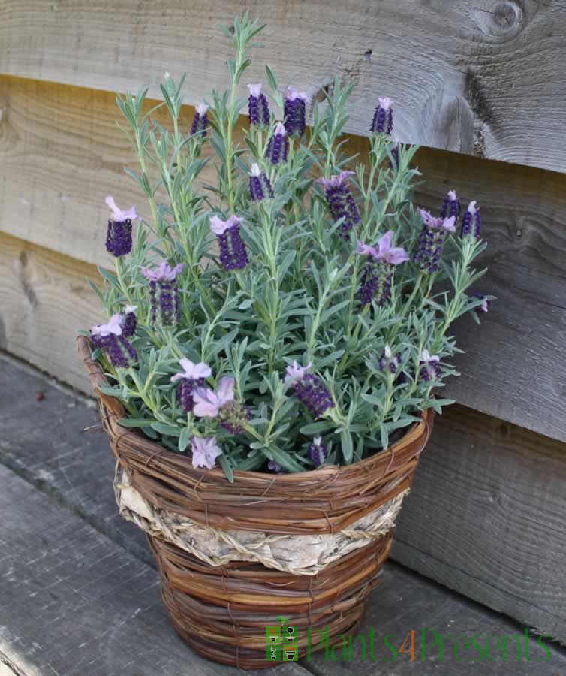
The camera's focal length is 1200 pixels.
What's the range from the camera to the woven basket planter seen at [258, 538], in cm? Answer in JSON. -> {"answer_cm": 70.0}
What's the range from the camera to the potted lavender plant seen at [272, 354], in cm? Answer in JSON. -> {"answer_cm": 71.5}
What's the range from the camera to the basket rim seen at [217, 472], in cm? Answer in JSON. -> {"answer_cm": 68.2}
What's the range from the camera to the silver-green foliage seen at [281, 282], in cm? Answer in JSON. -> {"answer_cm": 75.9}
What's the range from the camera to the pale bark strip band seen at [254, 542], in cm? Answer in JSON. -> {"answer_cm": 69.9}
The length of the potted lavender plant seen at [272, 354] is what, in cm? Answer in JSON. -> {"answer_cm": 38.8}
